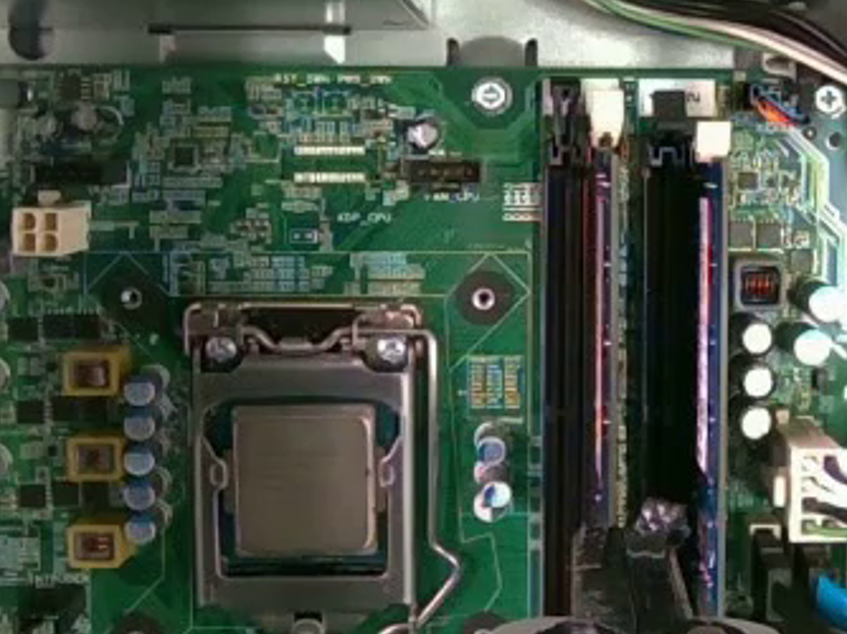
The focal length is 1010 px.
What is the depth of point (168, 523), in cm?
21.4
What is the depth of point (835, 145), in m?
0.217
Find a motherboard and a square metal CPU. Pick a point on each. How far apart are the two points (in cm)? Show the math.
Motherboard: at (186, 384), depth ≈ 21.4 cm
Square metal CPU: at (303, 455), depth ≈ 21.0 cm
Difference in the image plane ≈ 2.9 cm
Depth difference = 21.4 − 21.0 = 0.4 cm
Distance = √(difference in the image plane² + depth difference²) = √(2.9² + 0.4²) = 2.9 cm
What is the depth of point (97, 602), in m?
0.215
